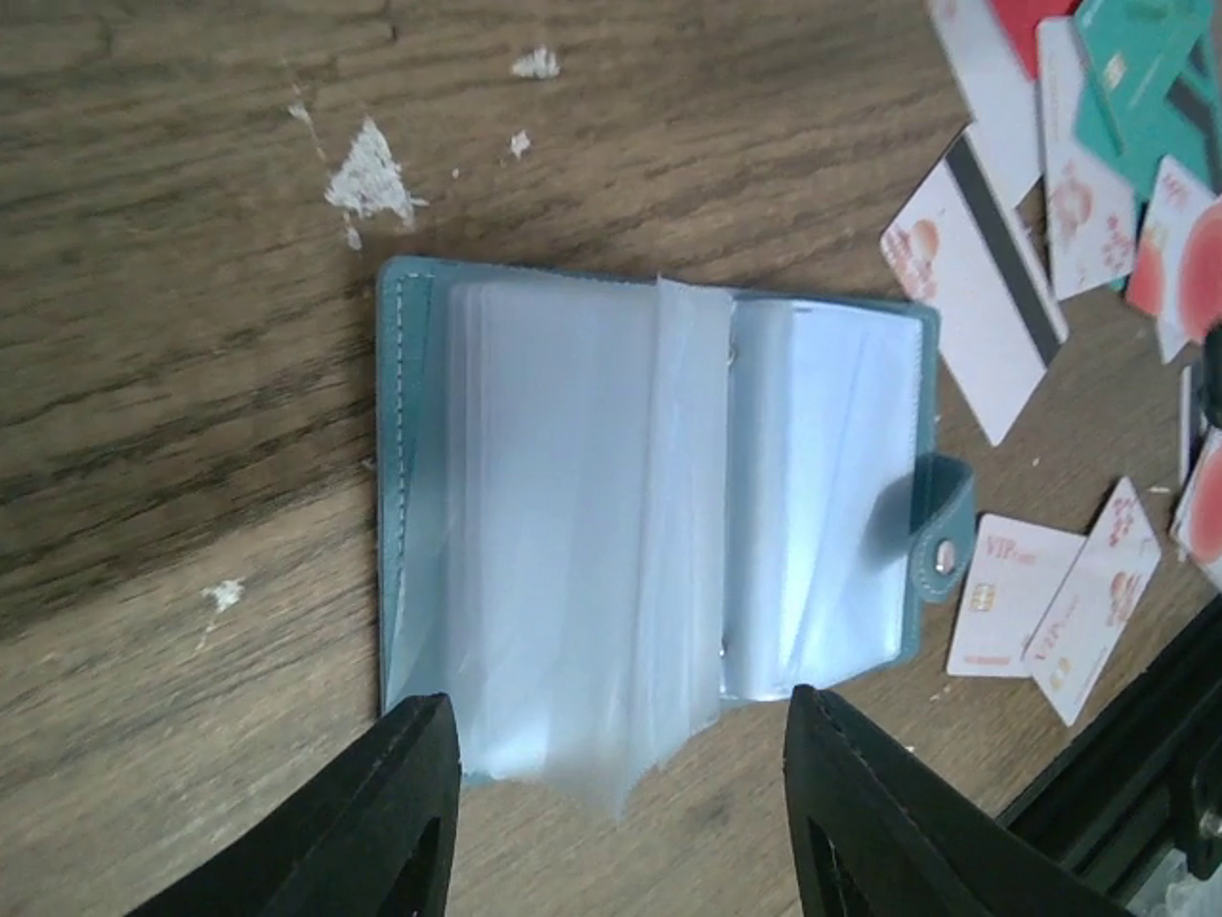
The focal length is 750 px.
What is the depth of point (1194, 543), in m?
0.322
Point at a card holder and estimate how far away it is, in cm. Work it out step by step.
Pixel: (659, 419)
Edges: (640, 775), (687, 288)
Size in the image = √((687 - 640)² + (775 - 288)²) = 489 px
Actual size ≈ 9.7 cm
Depth = focal length · actual size / size in the image = 750 · 9.7 / 489 = 14.9 cm
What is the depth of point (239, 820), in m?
0.136
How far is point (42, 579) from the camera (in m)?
0.117
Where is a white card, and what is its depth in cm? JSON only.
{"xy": [1093, 205], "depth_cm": 25.2}
